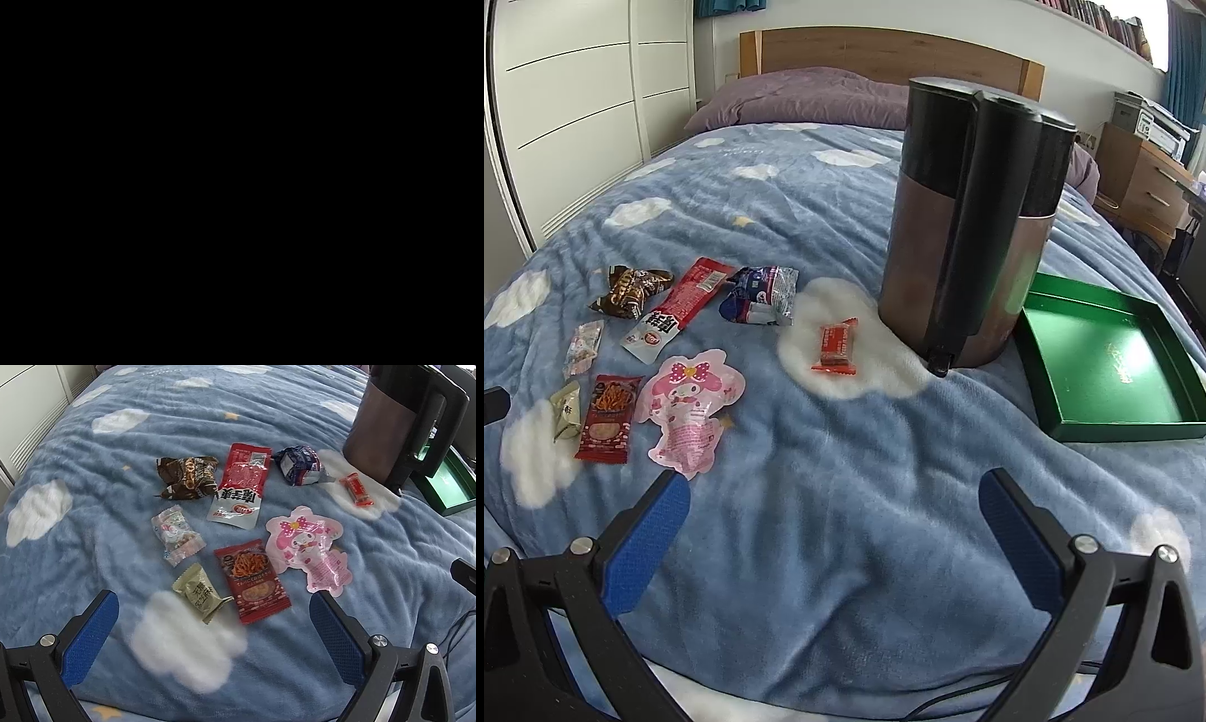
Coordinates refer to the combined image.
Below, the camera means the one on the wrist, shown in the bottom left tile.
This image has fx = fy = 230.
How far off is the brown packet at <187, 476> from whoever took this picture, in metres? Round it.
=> Approximately 0.28 m.
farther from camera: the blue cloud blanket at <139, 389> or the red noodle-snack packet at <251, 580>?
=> I think the blue cloud blanket.
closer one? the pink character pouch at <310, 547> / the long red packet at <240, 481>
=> Closer: the pink character pouch
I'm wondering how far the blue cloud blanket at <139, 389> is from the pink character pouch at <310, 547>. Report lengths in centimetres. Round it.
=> They're about 64 cm apart.
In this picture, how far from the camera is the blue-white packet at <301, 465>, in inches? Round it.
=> Roughly 11 in.
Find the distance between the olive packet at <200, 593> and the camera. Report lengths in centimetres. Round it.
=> 22 cm.
